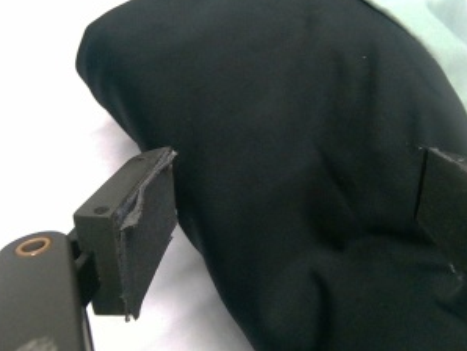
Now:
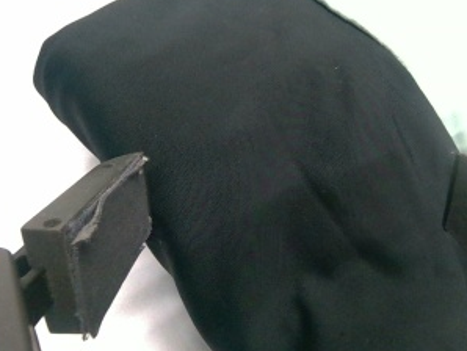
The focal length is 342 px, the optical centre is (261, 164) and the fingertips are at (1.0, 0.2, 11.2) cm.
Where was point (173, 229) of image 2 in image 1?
[203, 208]
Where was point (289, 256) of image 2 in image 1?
[305, 234]
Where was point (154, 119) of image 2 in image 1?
[188, 103]
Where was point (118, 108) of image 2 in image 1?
[154, 92]
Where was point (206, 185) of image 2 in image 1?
[234, 167]
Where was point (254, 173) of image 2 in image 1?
[279, 157]
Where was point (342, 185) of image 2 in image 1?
[358, 169]
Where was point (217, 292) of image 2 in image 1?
[243, 270]
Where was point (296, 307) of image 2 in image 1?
[314, 281]
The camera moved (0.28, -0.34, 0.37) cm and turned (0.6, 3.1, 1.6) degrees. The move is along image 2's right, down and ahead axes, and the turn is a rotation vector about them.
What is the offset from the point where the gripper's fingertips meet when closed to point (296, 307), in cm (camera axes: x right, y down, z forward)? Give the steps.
Match in image 1: (314, 281)
Lens distortion: too large to triangulate
Estimated depth ≈ 11.5 cm
Right of the camera = (x - centre x) * depth / focal length = (296 - 261) * 11.5 / 342 = 1.2 cm
Down from the camera = (y - centre y) * depth / focal length = (307 - 164) * 11.5 / 342 = 4.8 cm
Offset = (right, down, depth) - fingertips = (1.2, 4.8, 11.5) - (1.0, 0.2, 11.2) = (0.2, 4.6, 0.3) cm
Between the fingers? no
